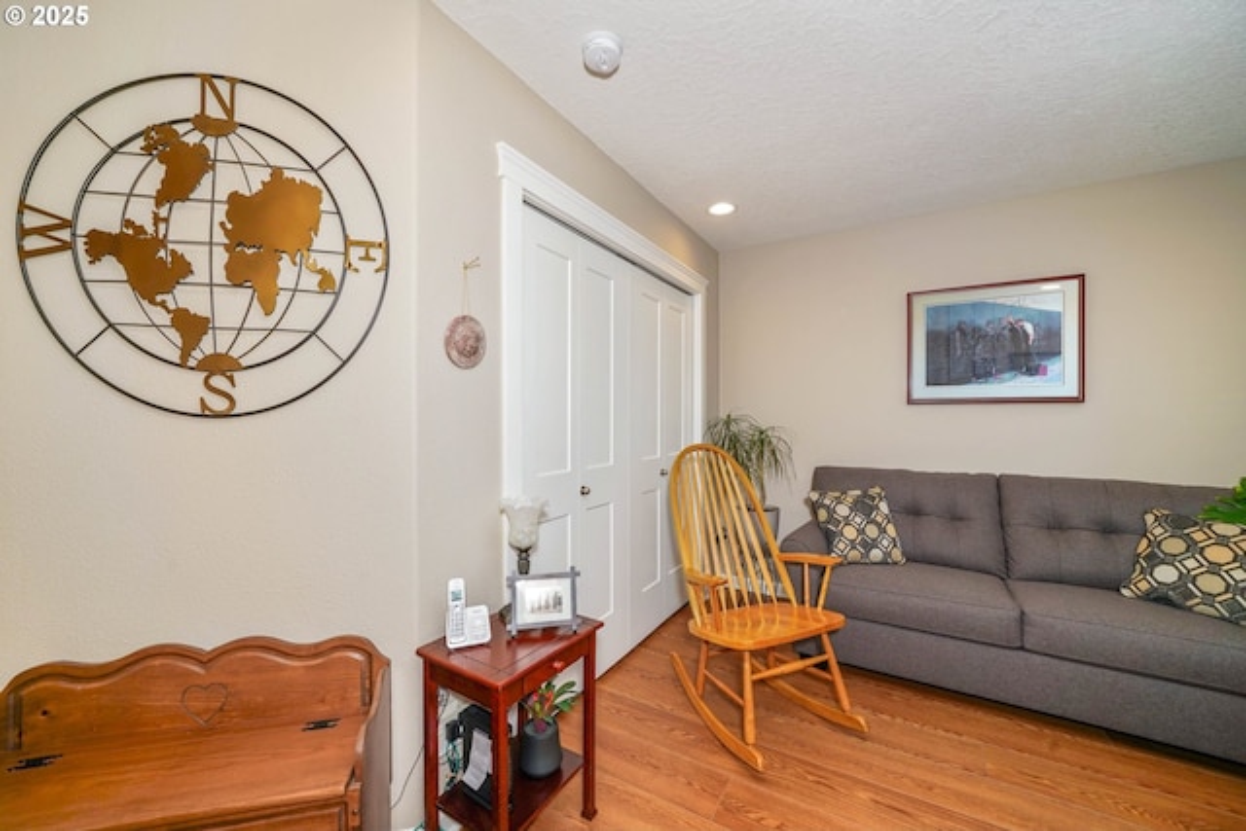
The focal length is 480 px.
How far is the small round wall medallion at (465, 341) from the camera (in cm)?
150.8
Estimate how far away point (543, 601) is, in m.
1.478
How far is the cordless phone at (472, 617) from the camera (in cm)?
138.8
